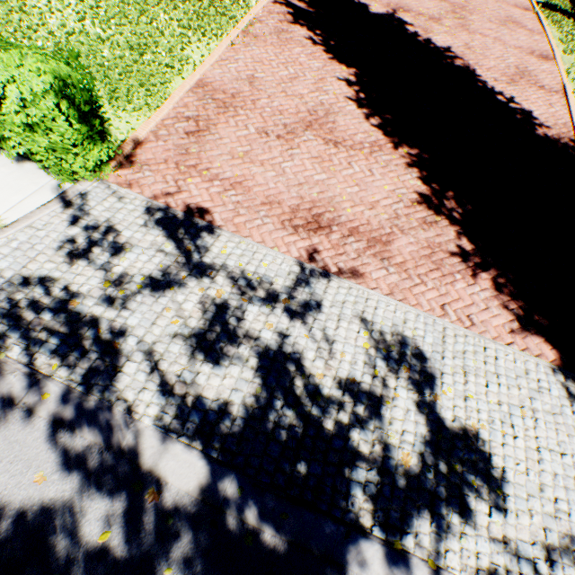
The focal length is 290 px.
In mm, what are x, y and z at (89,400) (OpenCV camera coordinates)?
(-2410, 1372, 3498)

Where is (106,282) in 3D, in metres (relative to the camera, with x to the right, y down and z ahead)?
(-2.69, -0.07, 4.28)

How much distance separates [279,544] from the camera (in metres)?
3.10

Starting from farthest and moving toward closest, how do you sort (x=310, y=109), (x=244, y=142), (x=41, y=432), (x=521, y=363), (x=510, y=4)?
(x=510, y=4), (x=310, y=109), (x=244, y=142), (x=521, y=363), (x=41, y=432)

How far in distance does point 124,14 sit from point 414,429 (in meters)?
11.7

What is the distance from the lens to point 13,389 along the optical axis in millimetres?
3430

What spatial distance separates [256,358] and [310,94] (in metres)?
6.85

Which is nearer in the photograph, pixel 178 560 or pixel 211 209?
pixel 178 560

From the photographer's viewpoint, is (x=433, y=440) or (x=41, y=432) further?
(x=433, y=440)

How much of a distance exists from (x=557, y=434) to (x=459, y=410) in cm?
153

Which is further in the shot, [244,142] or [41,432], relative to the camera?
[244,142]

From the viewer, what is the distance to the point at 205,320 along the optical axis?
422 cm

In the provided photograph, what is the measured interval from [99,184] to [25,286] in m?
2.27

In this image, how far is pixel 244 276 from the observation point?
478cm

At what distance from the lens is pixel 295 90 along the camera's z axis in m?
7.35

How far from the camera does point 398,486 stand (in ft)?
11.6

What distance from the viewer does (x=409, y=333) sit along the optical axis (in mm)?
4738

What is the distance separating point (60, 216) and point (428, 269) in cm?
651

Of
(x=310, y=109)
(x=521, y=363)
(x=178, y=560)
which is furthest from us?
(x=310, y=109)

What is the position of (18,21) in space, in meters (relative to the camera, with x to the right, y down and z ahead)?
(-6.56, -6.49, 7.00)

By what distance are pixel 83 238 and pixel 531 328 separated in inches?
308

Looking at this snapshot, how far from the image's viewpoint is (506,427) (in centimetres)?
415

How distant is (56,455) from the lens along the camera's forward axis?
317 centimetres
